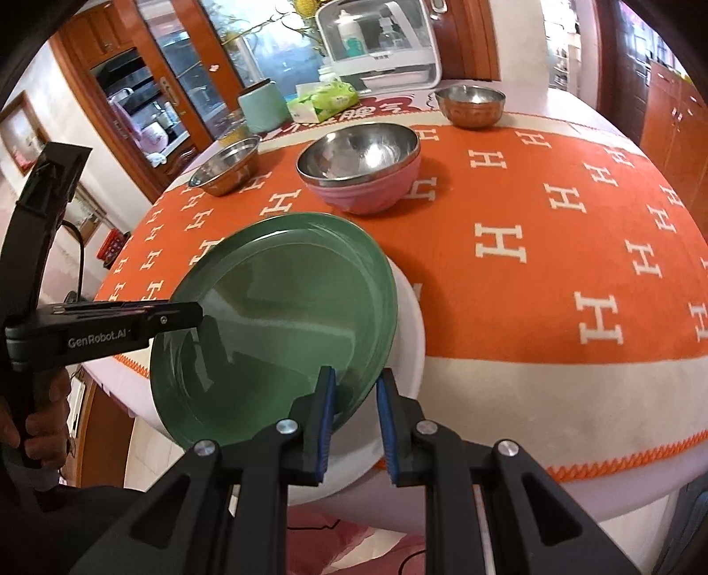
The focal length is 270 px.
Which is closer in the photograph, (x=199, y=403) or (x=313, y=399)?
(x=313, y=399)

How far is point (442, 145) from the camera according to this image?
310 mm

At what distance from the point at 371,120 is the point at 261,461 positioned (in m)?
0.524

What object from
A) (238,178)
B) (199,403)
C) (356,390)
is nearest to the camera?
(356,390)

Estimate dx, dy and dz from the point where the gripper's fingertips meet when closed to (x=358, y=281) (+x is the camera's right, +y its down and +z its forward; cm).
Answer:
(0.1, -5.0, 2.4)

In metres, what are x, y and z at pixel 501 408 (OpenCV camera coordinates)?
(0.091, 0.065, 0.141)

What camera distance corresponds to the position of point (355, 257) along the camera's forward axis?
0.527 feet

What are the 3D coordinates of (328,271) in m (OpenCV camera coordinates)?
(-0.017, -0.021, 0.166)

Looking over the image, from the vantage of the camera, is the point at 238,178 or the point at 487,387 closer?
the point at 487,387

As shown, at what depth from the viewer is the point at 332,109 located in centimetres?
46.8

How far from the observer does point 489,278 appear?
0.191 m

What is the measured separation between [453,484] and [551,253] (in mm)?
214

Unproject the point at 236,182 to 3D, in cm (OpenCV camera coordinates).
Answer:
(-19.4, -19.9, 38.0)

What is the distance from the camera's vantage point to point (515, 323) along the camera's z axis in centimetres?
16.6

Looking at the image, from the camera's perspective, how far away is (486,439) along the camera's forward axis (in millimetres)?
135

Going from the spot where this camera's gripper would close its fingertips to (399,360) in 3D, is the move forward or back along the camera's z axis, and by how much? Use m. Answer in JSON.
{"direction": "forward", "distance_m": 0.029}

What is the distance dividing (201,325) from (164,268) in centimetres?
25.5

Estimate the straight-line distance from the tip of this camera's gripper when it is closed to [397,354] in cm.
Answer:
4.0

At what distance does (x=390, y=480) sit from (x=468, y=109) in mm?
423

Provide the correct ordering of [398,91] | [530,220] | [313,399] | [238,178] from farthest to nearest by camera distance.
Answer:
[398,91]
[238,178]
[530,220]
[313,399]

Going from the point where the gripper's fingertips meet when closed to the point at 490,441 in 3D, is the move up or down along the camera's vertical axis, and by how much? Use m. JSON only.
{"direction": "down", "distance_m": 0.046}

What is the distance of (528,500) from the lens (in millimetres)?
43

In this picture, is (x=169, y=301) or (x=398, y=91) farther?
(x=398, y=91)

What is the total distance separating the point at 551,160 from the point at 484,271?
23.2 centimetres

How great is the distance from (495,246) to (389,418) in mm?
183

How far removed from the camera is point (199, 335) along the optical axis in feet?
0.563

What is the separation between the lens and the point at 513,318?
169 mm
